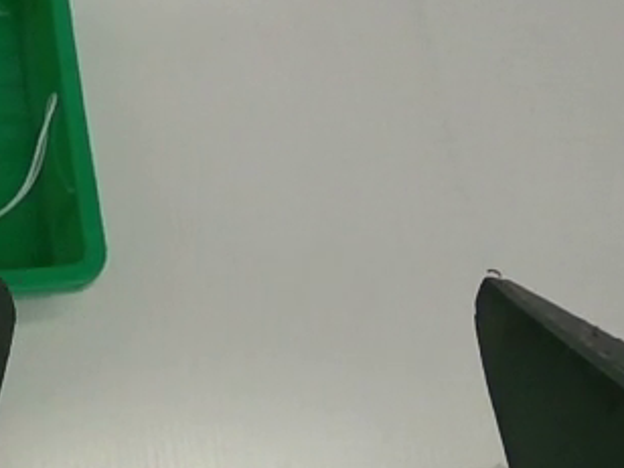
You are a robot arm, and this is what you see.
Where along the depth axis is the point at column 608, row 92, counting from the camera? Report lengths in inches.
The camera is 27 in from the point at column 608, row 92.
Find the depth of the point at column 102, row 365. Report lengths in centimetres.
43 cm, roughly.
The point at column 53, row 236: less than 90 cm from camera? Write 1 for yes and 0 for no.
1
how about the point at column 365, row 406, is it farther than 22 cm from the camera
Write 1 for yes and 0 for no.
1
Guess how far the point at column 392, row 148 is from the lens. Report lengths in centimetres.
Depth: 56 cm.
